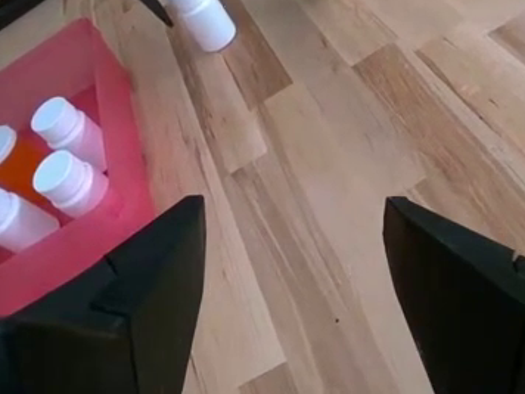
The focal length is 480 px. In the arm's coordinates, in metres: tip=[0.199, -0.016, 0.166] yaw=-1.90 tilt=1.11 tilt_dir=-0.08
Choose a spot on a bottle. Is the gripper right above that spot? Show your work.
Bottle: at (201, 11)
Spot straight below the gripper: (444, 381)
Offset right in the image ~ -0.128 m
Offset up in the image ~ 0.305 m
Image right, in the arm's axes = (cos(yaw), sin(yaw)) = (cos(-1.90), sin(-1.90)) = (-0.323, -0.946)
Image up, in the arm's axes = (-sin(yaw), cos(yaw)) = (0.946, -0.323)
Move = offset right * image right + offset up * image up = -0.128 * (-0.323, -0.946) + 0.305 * (0.946, -0.323) = (0.330, 0.023) m
New position = tip + move = (0.199, -0.016) + (0.330, 0.023) = (0.529, 0.007) m
Length of the move = sqrt(0.330**2 + 0.023**2) = 0.331 m
Lined up (within 0.02 m)? 0.331 >= 0.02, so no
